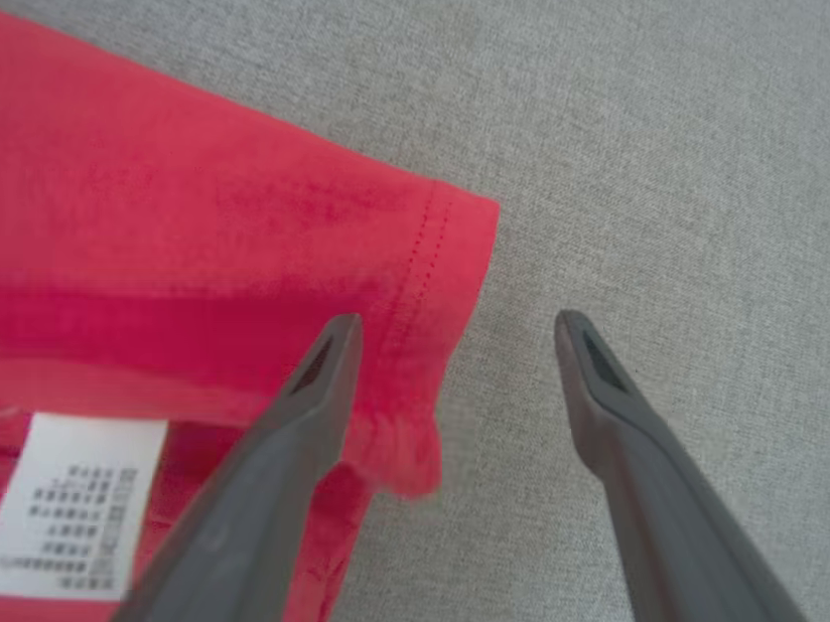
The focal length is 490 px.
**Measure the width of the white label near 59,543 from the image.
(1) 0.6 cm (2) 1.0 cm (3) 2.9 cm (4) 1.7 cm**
3

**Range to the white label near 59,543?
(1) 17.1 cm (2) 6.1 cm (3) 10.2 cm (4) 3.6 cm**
3

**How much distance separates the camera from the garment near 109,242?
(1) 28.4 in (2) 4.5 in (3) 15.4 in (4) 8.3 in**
2

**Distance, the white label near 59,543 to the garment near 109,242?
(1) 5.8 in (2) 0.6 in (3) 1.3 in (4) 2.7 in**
4

